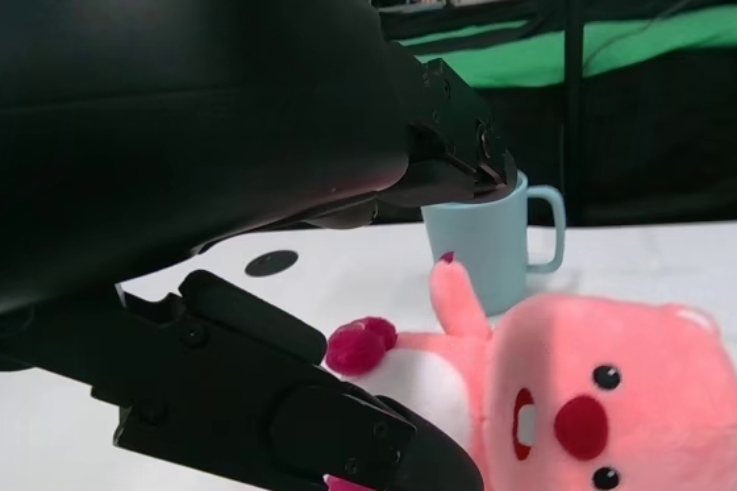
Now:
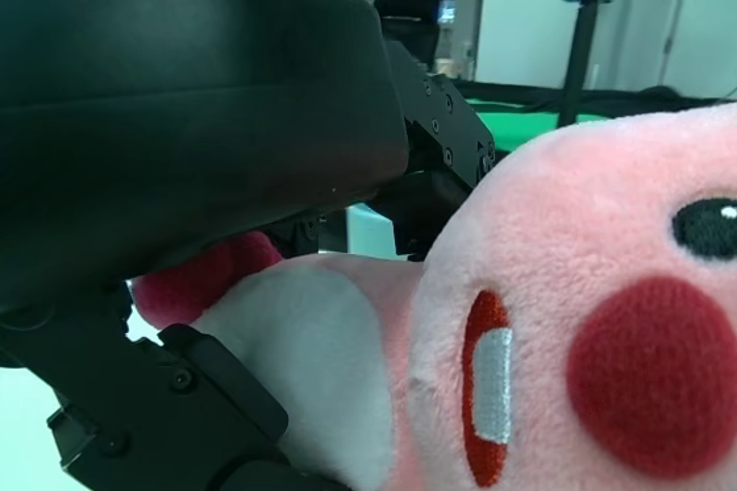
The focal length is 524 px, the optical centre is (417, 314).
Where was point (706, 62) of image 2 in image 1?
out of view
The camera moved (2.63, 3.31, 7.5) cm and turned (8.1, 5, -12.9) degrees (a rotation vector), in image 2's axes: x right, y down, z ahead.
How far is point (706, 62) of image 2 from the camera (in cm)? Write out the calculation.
In image 1: out of view, so can't triangulate
Estimated depth ≈ 192.9 cm
